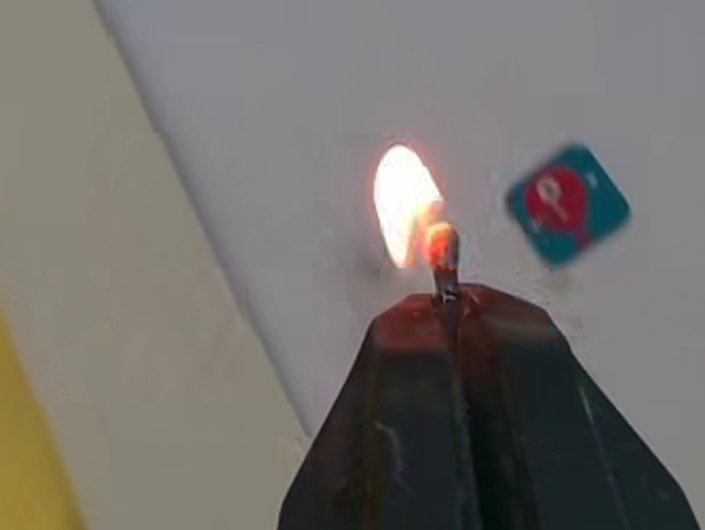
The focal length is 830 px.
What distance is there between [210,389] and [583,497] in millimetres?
527

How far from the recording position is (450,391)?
0.242 feet

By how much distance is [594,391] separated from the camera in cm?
7.4

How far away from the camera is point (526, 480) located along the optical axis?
0.215ft

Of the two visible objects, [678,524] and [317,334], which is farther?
[317,334]

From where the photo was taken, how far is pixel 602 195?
59.8cm

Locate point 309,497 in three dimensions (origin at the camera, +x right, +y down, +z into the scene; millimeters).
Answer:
(-3, 19, 68)

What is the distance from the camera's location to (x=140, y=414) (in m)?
0.493

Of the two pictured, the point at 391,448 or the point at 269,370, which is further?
the point at 269,370

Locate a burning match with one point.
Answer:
[446, 269]

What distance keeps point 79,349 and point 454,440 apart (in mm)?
445

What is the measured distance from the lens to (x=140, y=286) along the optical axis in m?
0.575

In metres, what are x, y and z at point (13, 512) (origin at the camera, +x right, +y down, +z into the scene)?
(-0.150, 0.109, 0.372)

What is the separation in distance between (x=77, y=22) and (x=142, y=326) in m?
0.339

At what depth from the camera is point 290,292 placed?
0.677m

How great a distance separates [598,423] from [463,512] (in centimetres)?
1.6

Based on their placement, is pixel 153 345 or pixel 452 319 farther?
pixel 153 345

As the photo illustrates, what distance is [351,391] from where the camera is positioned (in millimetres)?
77
